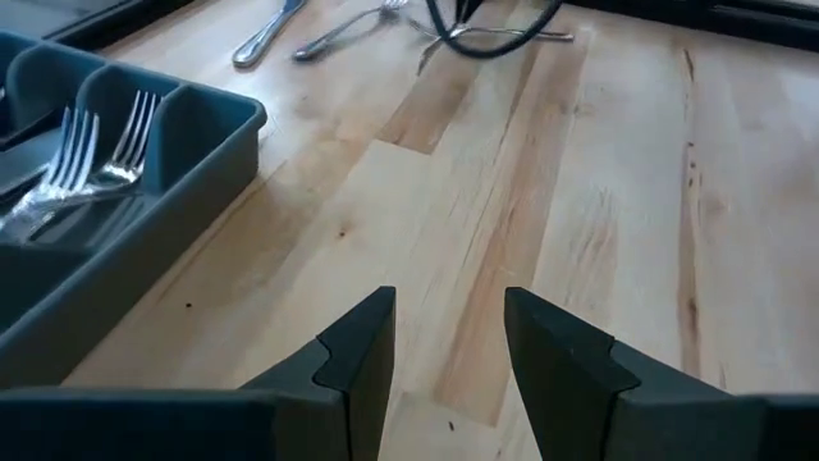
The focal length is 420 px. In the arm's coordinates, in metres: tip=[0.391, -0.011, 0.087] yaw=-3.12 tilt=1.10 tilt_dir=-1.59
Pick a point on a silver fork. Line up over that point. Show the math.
Silver fork: pixel (64, 179)
Spot straight below the gripper: (423, 423)
Offset right in the picture ~ -0.214 m
Offset up in the picture ~ 0.131 m
Picture right, in the arm's axes = (cos(yaw), sin(yaw)) = (cos(-3.12), sin(-3.12)) = (-1.000, -0.022)
Picture up, in the arm's axes = (-sin(yaw), cos(yaw)) = (0.022, -1.000)
Move = offset right * picture right + offset up * picture up = -0.214 * (-1.000, -0.022) + 0.131 * (0.022, -1.000) = (0.217, -0.126) m
Goal = tip + move = (0.391, -0.011) + (0.217, -0.126) = (0.608, -0.137) m
Distance to move = sqrt(0.217**2 + (-0.126)**2) = 0.251 m
Already lined up (within 0.02 m)? 0.251 >= 0.02, so no
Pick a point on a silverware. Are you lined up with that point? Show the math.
Silverware: pixel (248, 53)
Spot straight below the gripper: (423, 423)
Offset right in the picture ~ -0.150 m
Offset up in the picture ~ 0.308 m
Picture right, in the arm's axes = (cos(yaw), sin(yaw)) = (cos(-3.12), sin(-3.12)) = (-1.000, -0.022)
Picture up, in the arm's axes = (-sin(yaw), cos(yaw)) = (0.022, -1.000)
Move = offset right * picture right + offset up * picture up = -0.150 * (-1.000, -0.022) + 0.308 * (0.022, -1.000) = (0.157, -0.305) m
Goal = tip + move = (0.391, -0.011) + (0.157, -0.305) = (0.548, -0.316) m
Distance to move = sqrt(0.157**2 + (-0.305)**2) = 0.343 m
Lined up (within 0.02 m)? 0.343 >= 0.02, so no
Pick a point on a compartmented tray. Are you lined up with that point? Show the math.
Compartmented tray: pixel (78, 274)
Spot straight below the gripper: (423, 423)
Offset right in the picture ~ -0.141 m
Offset up in the picture ~ 0.040 m
Picture right, in the arm's axes = (cos(yaw), sin(yaw)) = (cos(-3.12), sin(-3.12)) = (-1.000, -0.022)
Picture up, in the arm's axes = (-sin(yaw), cos(yaw)) = (0.022, -1.000)
Move = offset right * picture right + offset up * picture up = -0.141 * (-1.000, -0.022) + 0.040 * (0.022, -1.000) = (0.142, -0.037) m
Goal = tip + move = (0.391, -0.011) + (0.142, -0.037) = (0.533, -0.048) m
Distance to move = sqrt(0.142**2 + (-0.037)**2) = 0.147 m
Lined up (within 0.02 m)? 0.147 >= 0.02, so no
